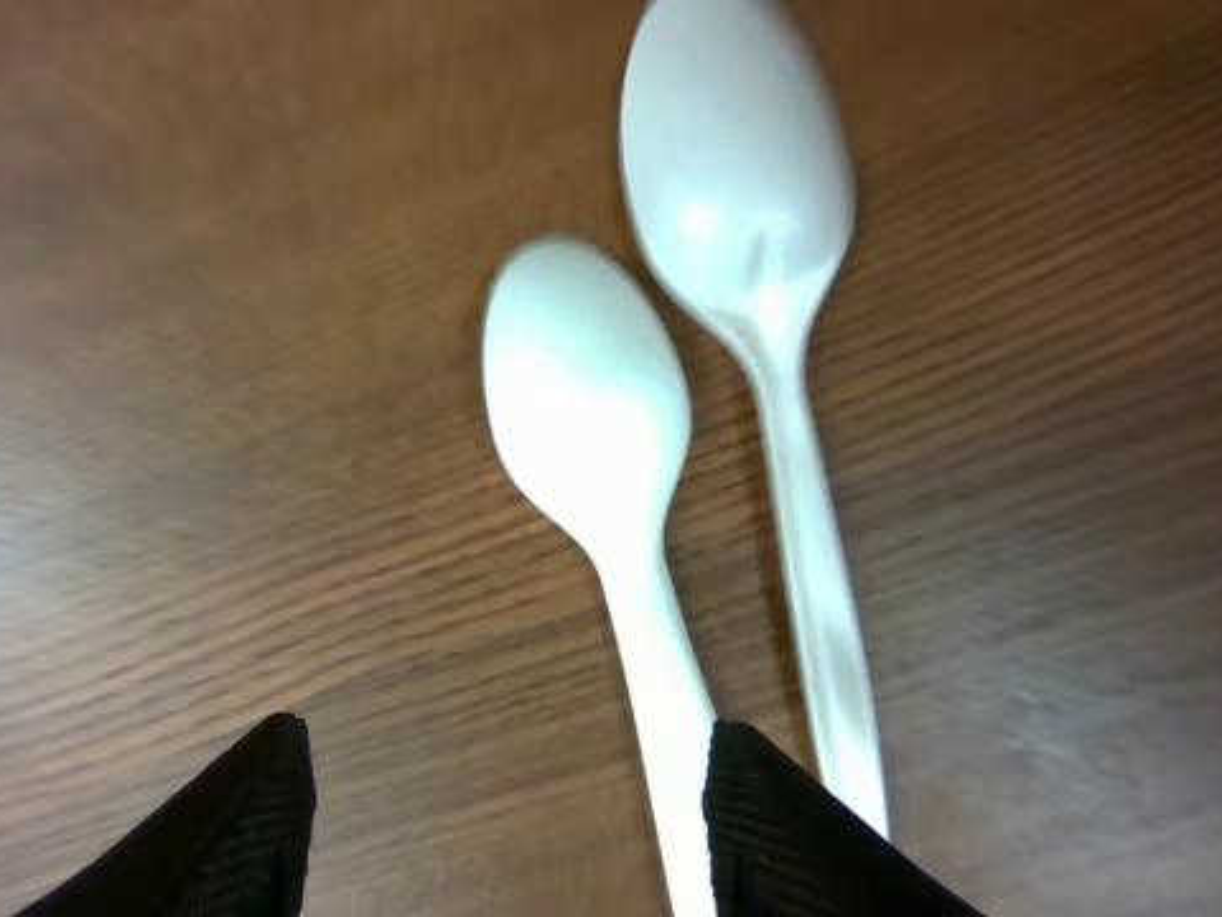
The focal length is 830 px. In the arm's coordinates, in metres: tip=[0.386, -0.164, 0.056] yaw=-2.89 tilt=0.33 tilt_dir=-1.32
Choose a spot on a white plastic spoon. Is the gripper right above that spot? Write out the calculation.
White plastic spoon: at (584, 378)
Going straight down, the gripper lands at: (506, 609)
Error right in the image ≈ 0.013 m
Error up in the image ≈ 0.043 m
Image right, in the arm's axes = (cos(yaw), sin(yaw)) = (cos(-2.89), sin(-2.89)) = (-0.969, -0.249)
Image up, in the arm's axes = (-sin(yaw), cos(yaw)) = (0.249, -0.969)
Move = error right × image right + error up × image up = 0.013 × (-0.969, -0.249) + 0.043 × (0.249, -0.969) = (-0.002, -0.045) m
Goal = tip + move = (0.386, -0.164) + (-0.002, -0.045) = (0.384, -0.209) m
Length of the move = √((-0.002)² + (-0.045)²) = 0.045 m
Lined up (within 0.02 m)? 0.045 ≥ 0.02, so no
